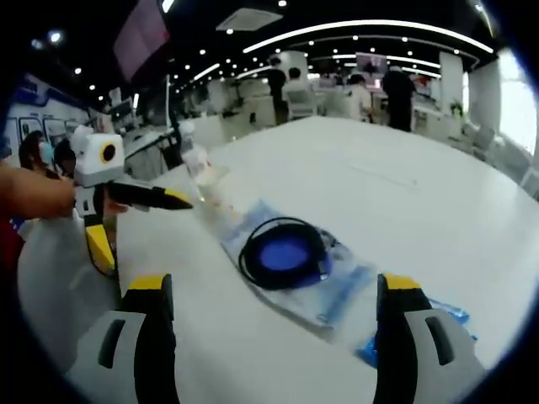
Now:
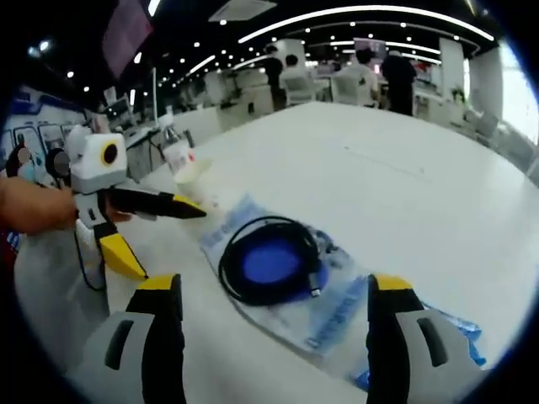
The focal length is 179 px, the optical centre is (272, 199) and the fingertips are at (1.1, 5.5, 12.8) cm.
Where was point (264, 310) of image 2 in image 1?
[280, 293]
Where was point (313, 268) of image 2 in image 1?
[320, 257]
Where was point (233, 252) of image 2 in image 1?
[251, 246]
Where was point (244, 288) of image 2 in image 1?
[262, 275]
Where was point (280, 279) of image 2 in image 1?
[293, 267]
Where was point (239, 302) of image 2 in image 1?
[258, 287]
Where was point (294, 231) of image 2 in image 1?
[304, 230]
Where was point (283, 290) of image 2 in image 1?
[296, 276]
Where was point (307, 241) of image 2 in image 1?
[315, 237]
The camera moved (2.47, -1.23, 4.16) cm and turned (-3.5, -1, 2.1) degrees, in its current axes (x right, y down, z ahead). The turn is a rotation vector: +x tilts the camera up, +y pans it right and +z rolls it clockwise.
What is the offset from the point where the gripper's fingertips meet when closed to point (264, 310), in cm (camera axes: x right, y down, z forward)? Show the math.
Same point in image 1: (280, 293)
Lens distortion: too large to triangulate
Depth: about 15.0 cm
Right of the camera: about -0.8 cm
Down from the camera: about 10.9 cm
From the fingertips = (right, down, depth) - fingertips = (-0.8, 10.9, 15.0) - (1.1, 5.5, 12.8) = (-1.9, 5.4, 2.2) cm
Between the fingers? no
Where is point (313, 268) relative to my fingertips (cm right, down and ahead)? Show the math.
Same point in image 1: (320, 257)
Lens distortion: small
With the camera's turn undone = (320, 257) rotated by (3.5, 1, -2.1) degrees = (324, 244)
Shift in y = 244 - 268 = -24 px
Pixels from centre = 244 - 199 = 45 px
Depth = (focal length * move down - pixels from centre * move ahead) / shift = (179 * (-1.23) - 45 * 4.16) / (-24) = (-220.17 - 187.2) / (-24) = -407.37 / (-24) = 17.0 cm
Right of the camera: about 4.2 cm
Down from the camera: about 7.0 cm
From the fingertips = (right, down, depth) - fingertips = (4.2, 7.0, 17.0) - (1.1, 5.5, 12.8) = (3.1, 1.5, 4.2) cm
Between the fingers? no
